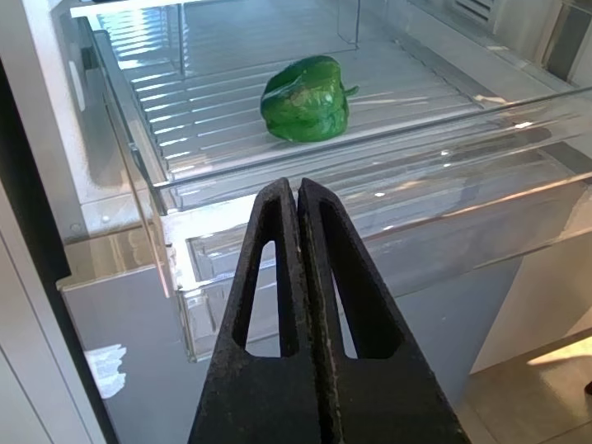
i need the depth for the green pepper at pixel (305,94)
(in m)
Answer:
about 0.500 metres
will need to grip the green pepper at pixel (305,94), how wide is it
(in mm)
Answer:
about 84 millimetres
